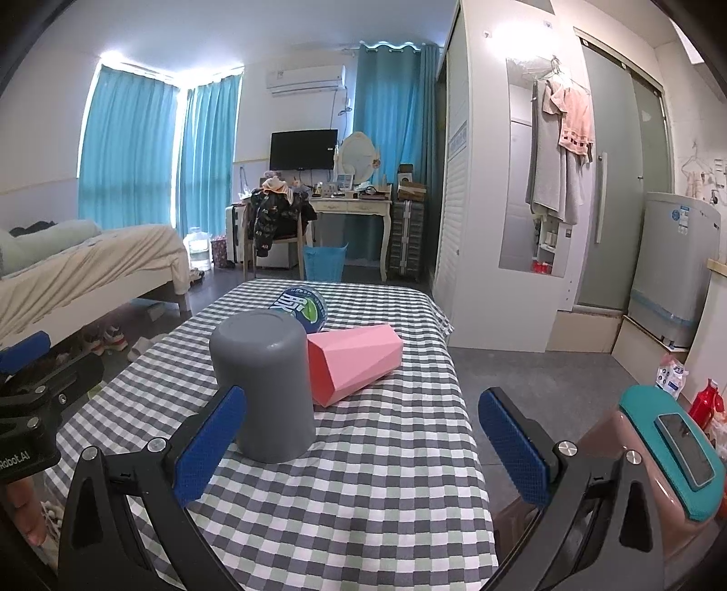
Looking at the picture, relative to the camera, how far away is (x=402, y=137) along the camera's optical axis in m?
2.41

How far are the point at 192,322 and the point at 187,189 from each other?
3.68 m

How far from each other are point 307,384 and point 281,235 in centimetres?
188.6

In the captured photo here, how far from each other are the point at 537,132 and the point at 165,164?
3.87 metres

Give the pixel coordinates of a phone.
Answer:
(682, 446)

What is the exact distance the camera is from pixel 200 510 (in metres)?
0.12

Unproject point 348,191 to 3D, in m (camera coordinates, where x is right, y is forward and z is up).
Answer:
(-0.140, 2.422, 1.045)

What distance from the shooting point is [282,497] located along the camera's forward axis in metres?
0.15

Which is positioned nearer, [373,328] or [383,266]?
[373,328]

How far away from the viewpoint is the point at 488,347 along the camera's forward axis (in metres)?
1.38

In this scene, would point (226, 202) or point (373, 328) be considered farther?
point (226, 202)

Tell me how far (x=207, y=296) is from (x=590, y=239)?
2581 mm

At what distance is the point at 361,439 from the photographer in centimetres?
20.7

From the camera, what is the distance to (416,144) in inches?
95.14

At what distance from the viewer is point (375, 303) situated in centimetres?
49.9

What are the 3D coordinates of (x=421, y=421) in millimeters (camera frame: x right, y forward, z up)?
(51, 229, -103)

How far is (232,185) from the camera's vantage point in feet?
9.37

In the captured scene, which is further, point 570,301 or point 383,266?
point 383,266

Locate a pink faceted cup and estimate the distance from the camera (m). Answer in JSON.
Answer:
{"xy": [355, 364], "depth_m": 0.243}
